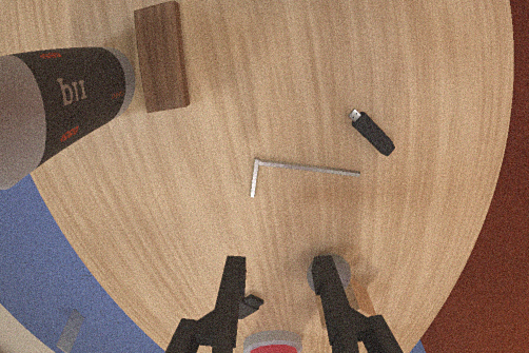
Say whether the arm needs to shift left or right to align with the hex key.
Hmm, right.
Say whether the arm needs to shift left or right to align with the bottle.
Hmm, left.
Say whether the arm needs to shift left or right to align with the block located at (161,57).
Hmm, left.
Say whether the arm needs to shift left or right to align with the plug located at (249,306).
Hmm, left.
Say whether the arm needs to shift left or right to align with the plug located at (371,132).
Hmm, right.
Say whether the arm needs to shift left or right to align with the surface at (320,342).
Hmm, right.
